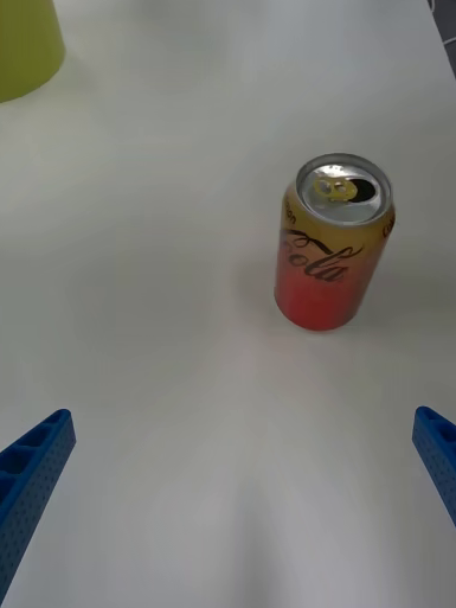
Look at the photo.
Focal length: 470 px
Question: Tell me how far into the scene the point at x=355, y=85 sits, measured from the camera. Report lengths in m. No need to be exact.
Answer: 0.48 meters

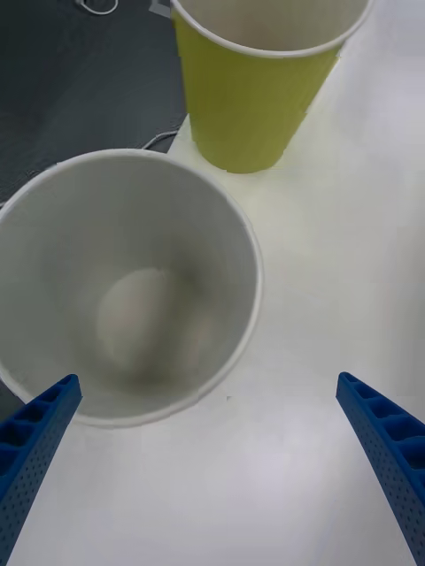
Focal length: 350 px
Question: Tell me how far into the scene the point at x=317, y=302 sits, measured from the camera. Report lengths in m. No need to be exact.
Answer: 0.49 meters

